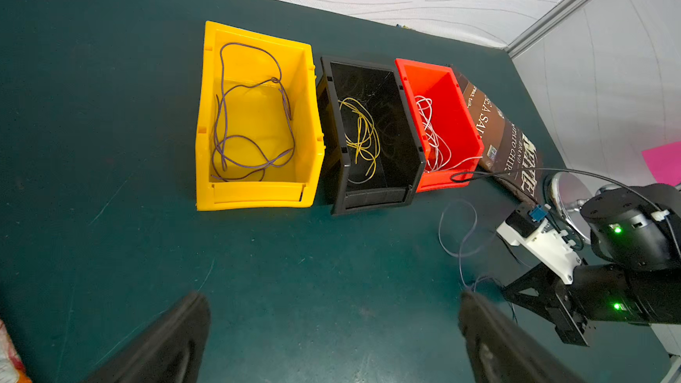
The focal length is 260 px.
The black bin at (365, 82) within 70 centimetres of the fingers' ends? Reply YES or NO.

YES

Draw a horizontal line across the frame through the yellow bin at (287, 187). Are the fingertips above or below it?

below

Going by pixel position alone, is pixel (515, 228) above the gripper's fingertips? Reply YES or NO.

YES

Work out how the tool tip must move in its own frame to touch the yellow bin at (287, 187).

left: 4.9 centimetres, down: 6.4 centimetres, forward: 17.6 centimetres

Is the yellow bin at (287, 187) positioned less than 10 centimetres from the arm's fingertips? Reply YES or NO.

NO

